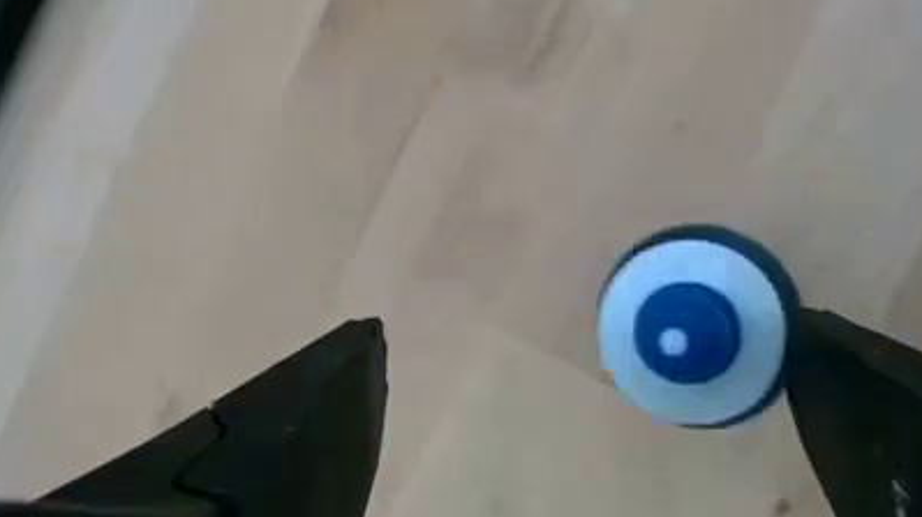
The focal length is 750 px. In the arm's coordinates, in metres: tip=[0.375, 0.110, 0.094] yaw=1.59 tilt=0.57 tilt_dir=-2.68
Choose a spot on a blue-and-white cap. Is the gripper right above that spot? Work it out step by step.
Blue-and-white cap: at (694, 326)
Going straight down, the gripper lands at: (647, 329)
Offset right in the image ≈ 0.017 m
Offset up in the image ≈ 0.001 m
Image right, in the arm's axes = (cos(yaw), sin(yaw)) = (cos(1.59), sin(1.59)) = (-0.019, 1.000)
Image up, in the arm's axes = (-sin(yaw), cos(yaw)) = (-1.000, -0.019)
Move = offset right · image right + offset up · image up = 0.017 · (-0.019, 1.000) + 0.001 · (-1.000, -0.019) = (-0.001, 0.017) m
Target = tip + move = (0.375, 0.110) + (-0.001, 0.017) = (0.374, 0.127) m
Length of the move = √((-0.001)² + 0.017²) = 0.017 m
Lined up (within 0.02 m)? 0.017 < 0.02, so yes
